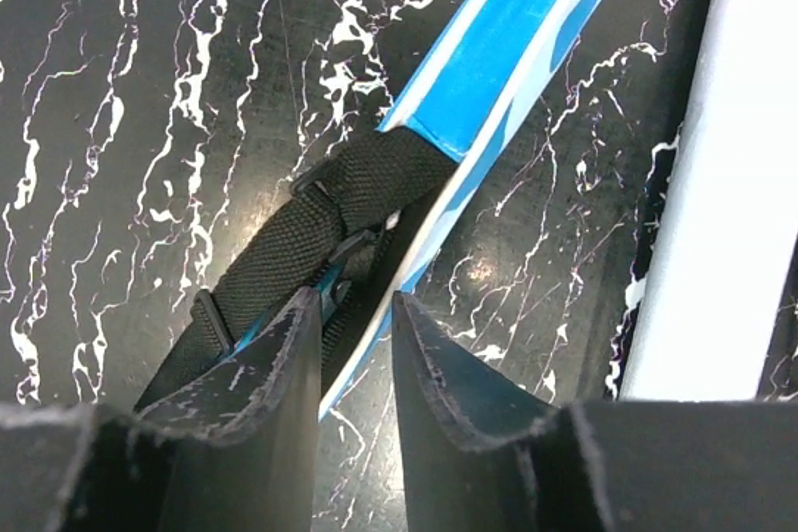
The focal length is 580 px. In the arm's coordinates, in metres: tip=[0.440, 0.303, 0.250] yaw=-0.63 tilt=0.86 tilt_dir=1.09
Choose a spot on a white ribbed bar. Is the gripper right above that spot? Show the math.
White ribbed bar: at (753, 133)
Going straight down, the gripper lands at: (354, 305)
Error right in the picture ~ 0.174 m
Error up in the picture ~ 0.065 m
Picture right, in the arm's axes = (cos(yaw), sin(yaw)) = (cos(-0.63), sin(-0.63)) = (0.808, -0.589)
Picture up, in the arm's axes = (-sin(yaw), cos(yaw)) = (0.589, 0.808)
Move = error right * picture right + error up * picture up = 0.174 * (0.808, -0.589) + 0.065 * (0.589, 0.808) = (0.179, -0.050) m
Goal = tip + move = (0.440, 0.303) + (0.179, -0.050) = (0.619, 0.253) m
Length of the move = sqrt(0.179**2 + (-0.050)**2) = 0.186 m
Lined up (within 0.02 m)? 0.186 >= 0.02, so no
